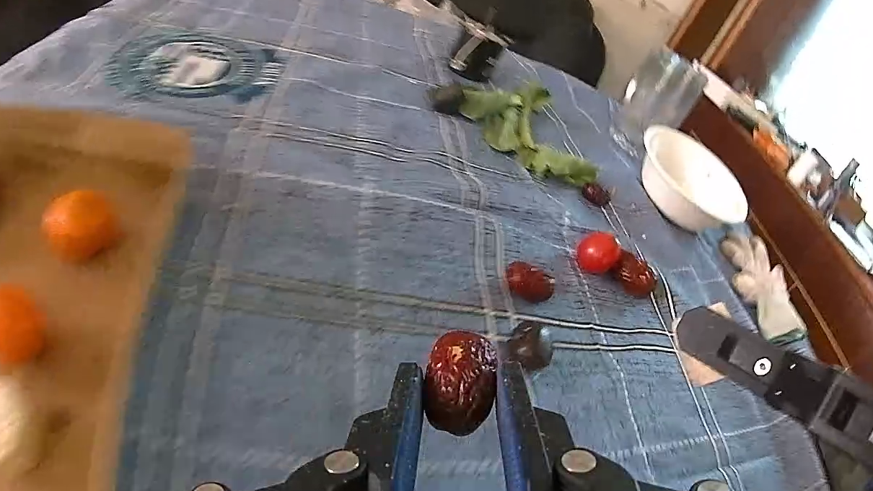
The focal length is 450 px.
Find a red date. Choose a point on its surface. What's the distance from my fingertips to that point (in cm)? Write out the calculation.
Where the fingertips would meet: at (459, 375), depth ≈ 13.1 cm
Red date: at (461, 380), depth ≈ 11.5 cm
Ahead = object depth - fingertip depth = 11.5 - 13.1 = -1.6 cm
Right of the fingertips ≈ 0.1 cm
Down from the fingertips ≈ -0.3 cm
Distance = √(ahead² + right² + down²) = √((-1.6)² + 0.1² + (-0.3)²) = 1.6 cm
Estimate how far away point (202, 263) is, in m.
0.19
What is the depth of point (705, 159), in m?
0.49
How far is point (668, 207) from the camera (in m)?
0.44
